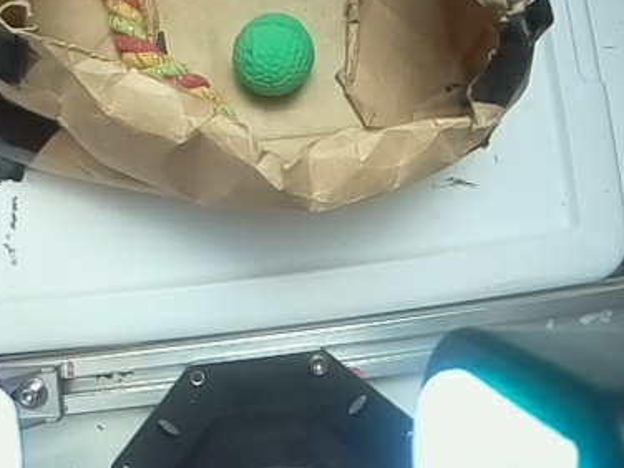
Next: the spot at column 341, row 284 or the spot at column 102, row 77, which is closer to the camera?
spot at column 102, row 77
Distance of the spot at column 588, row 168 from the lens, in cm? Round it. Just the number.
32
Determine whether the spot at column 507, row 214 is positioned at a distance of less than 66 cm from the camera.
yes
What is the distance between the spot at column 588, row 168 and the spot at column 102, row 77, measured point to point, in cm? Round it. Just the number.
26
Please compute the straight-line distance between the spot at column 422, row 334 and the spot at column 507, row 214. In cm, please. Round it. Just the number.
8
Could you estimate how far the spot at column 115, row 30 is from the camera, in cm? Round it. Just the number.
27
